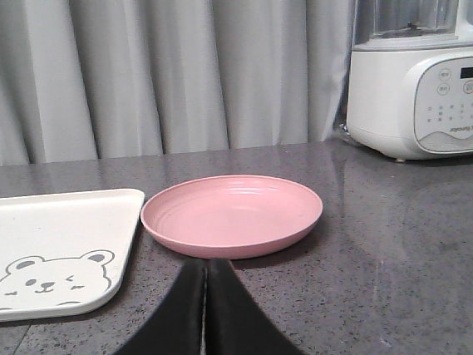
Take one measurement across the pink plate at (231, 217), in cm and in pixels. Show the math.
Actual size: about 18.7 cm
Edges: (140, 217), (318, 217)
Apparent size = 318 - 140 = 178 px
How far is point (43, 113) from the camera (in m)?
0.774
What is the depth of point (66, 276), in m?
0.385
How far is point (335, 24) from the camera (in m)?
0.741
